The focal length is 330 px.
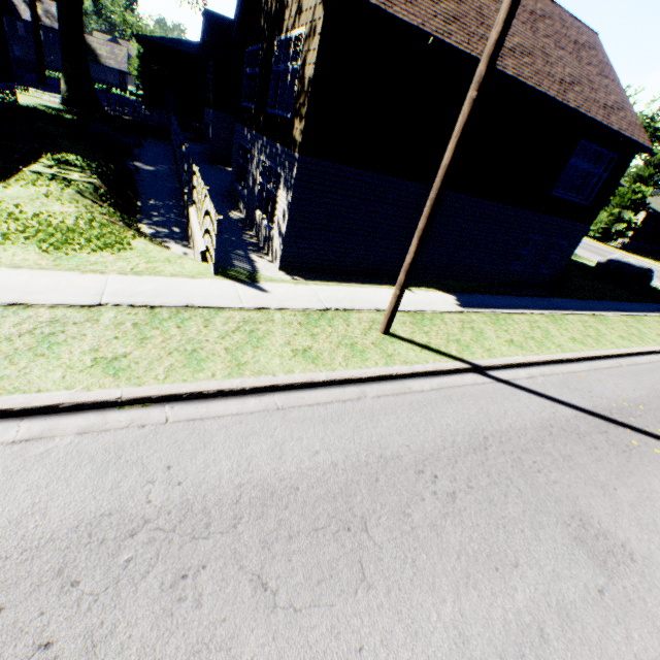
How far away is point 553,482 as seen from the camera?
450 cm

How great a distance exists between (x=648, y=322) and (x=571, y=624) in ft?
46.7

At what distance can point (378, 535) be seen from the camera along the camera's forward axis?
130 inches

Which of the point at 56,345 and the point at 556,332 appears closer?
the point at 56,345

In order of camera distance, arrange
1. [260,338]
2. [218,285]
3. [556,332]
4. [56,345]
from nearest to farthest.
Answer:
1. [56,345]
2. [260,338]
3. [218,285]
4. [556,332]

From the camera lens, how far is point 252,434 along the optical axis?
3.96m

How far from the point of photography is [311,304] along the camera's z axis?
701 centimetres

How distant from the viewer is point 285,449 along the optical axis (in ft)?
12.8

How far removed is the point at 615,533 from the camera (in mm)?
4020

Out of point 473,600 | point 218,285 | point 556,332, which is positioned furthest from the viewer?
point 556,332

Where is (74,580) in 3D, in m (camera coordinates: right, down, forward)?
(-1.90, 1.87, 2.46)

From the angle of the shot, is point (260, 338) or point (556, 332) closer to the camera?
point (260, 338)

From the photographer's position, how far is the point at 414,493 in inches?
150

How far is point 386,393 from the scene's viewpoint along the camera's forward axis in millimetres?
5266

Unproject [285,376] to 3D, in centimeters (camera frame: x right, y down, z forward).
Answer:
(-66, 69, 482)

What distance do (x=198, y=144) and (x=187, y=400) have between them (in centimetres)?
3660

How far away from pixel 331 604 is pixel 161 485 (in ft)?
6.16

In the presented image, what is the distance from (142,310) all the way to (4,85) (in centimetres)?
2419

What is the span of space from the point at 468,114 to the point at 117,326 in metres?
5.97

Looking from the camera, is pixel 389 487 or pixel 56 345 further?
pixel 56 345

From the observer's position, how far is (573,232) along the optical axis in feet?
52.0

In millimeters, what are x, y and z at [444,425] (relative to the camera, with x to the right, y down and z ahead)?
(1726, 1432, 4953)

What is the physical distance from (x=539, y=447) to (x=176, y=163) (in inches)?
880
